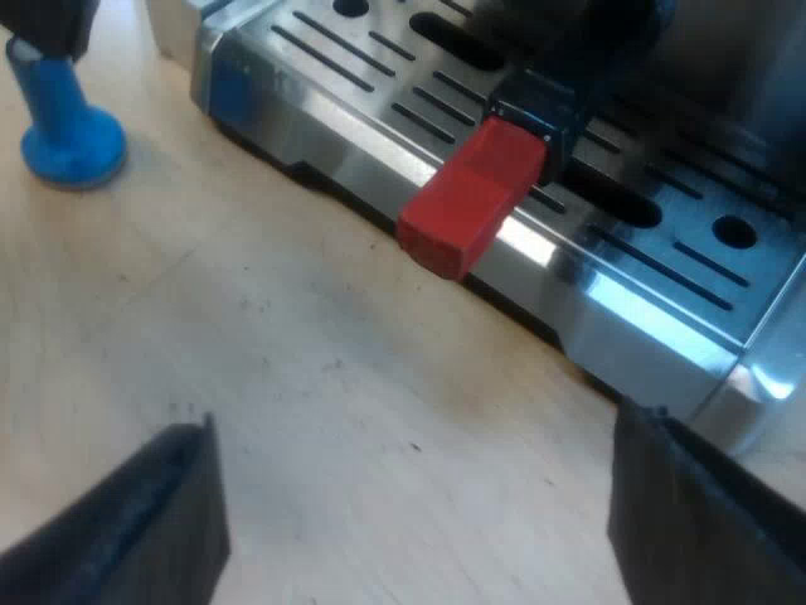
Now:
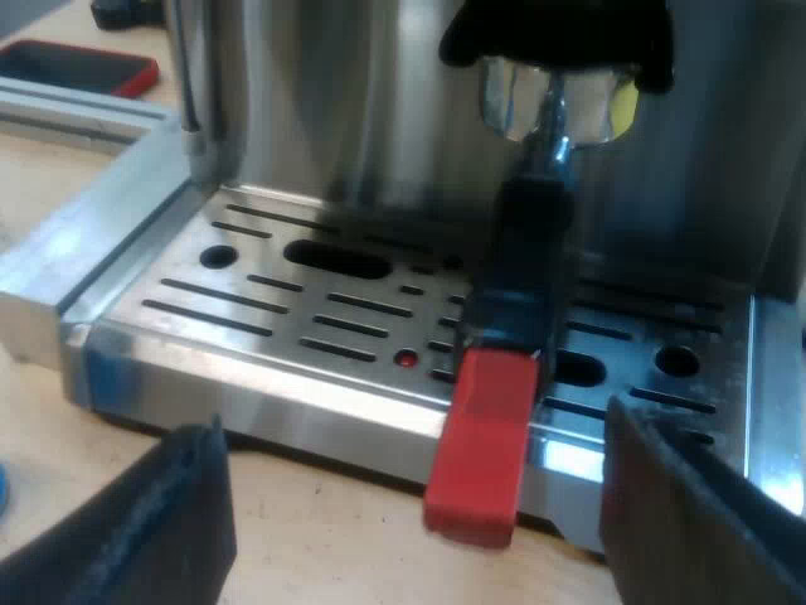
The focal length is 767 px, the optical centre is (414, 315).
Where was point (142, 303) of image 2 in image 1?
[271, 27]
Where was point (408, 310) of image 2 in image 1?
hidden
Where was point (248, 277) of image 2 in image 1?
[370, 33]
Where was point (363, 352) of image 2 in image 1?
[445, 132]
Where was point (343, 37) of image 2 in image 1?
out of view
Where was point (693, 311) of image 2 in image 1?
[776, 193]
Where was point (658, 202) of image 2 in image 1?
[787, 72]
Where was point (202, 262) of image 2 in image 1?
[334, 6]
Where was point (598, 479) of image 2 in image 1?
[607, 307]
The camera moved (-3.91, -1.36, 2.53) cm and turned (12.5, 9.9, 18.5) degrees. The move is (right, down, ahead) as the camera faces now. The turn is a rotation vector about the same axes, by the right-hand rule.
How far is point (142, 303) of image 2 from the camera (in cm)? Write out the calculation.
Same point in image 1: (271, 27)
Lens distortion: small
With the camera's turn undone = (271, 27) rotated by (-12.5, -9.9, -18.5) degrees = (81, 274)
Parallax in x = 81 − 142 = -61 px
Pixels from centre = 81 − 414 = -333 px
Depth = (focal length × move right − pixels from centre × move ahead) / parallax = (767 × (-3.91) − (-333) × 2.53) / (-61) = (-2998.97 − (-842.49)) / (-61) = -2156.48 / (-61) = 35.4 cm
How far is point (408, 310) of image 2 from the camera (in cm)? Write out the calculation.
Same point in image 1: hidden, so can't triangulate
Depth by eye ≈ 35.2 cm
